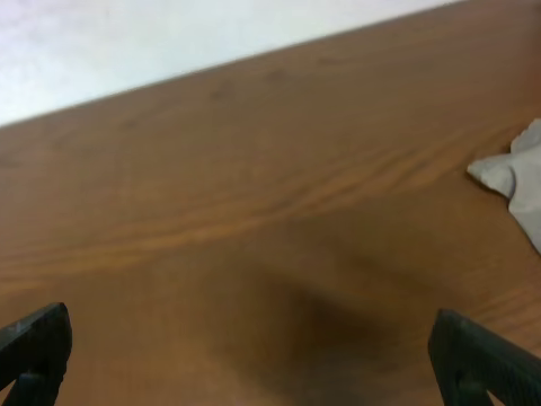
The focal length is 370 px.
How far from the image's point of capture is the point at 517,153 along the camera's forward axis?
1.013ft

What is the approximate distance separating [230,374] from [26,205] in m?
0.334

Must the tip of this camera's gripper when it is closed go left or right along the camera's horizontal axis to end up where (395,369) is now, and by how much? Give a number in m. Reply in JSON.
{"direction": "right", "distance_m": 0.089}

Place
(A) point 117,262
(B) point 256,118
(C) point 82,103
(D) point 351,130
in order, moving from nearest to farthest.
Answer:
(A) point 117,262
(D) point 351,130
(B) point 256,118
(C) point 82,103

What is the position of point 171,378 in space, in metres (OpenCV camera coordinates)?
(-0.073, 0.130, 0.266)

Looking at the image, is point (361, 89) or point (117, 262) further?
point (361, 89)

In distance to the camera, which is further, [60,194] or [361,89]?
[361,89]

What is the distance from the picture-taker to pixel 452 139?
15.13 inches

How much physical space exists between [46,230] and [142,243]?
12.5 centimetres

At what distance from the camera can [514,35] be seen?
0.494 meters

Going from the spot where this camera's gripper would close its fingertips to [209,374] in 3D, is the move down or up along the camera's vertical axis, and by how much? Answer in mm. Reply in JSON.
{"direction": "down", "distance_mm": 91}

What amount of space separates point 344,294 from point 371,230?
0.067 meters

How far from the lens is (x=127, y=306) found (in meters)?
0.311

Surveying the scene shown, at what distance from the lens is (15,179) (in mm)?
463

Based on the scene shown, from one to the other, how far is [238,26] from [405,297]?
1.467ft

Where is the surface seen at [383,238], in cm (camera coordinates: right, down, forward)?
(9.6, 3.0, 31.8)

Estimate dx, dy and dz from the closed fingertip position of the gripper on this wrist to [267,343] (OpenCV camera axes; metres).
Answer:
(0.003, 0.070, 0.178)

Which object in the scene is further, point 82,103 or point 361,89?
point 82,103

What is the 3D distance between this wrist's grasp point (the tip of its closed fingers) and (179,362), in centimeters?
20.8

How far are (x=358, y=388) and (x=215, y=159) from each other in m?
0.277

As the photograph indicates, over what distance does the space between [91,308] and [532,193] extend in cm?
38.4

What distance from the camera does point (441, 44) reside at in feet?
1.667

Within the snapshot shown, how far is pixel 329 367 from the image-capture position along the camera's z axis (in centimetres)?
25.6

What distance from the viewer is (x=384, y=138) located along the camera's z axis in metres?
0.402

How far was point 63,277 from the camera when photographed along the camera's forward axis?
0.343 meters

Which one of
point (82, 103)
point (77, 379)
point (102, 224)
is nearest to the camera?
point (77, 379)

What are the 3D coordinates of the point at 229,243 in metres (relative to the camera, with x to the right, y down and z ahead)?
(-0.039, 0.037, 0.341)
